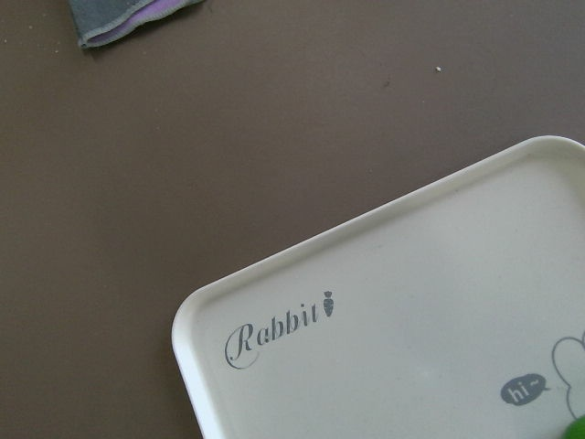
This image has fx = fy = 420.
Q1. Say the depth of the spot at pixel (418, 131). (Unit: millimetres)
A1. 303 millimetres

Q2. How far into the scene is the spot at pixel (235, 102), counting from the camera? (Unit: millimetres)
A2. 332 millimetres

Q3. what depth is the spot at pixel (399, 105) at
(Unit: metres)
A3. 0.308 metres

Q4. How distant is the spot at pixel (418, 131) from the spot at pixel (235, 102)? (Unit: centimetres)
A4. 14.1 centimetres

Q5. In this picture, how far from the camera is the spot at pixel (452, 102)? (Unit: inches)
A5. 11.9 inches

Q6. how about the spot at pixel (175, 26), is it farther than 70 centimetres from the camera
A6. no

